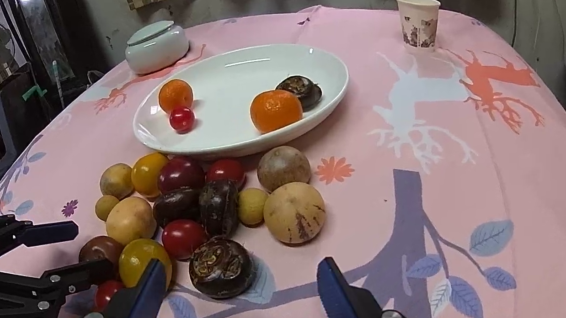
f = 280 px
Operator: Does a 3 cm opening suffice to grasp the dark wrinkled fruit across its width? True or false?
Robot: False.
